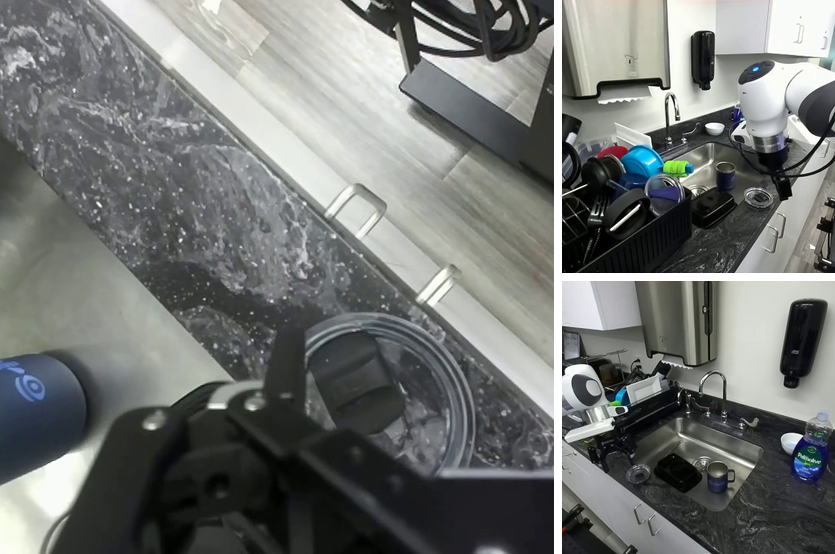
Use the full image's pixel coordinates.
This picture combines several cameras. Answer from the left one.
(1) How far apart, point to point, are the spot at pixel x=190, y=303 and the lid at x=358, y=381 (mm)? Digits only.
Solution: 99
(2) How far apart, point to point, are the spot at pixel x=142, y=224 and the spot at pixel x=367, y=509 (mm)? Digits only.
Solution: 254
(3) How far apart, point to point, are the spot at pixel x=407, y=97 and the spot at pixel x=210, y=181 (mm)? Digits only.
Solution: 843
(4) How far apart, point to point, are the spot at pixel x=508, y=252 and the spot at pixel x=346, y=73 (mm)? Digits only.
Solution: 463
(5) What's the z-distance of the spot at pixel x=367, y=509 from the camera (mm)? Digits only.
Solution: 79
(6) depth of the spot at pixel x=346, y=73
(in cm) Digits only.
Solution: 108.3
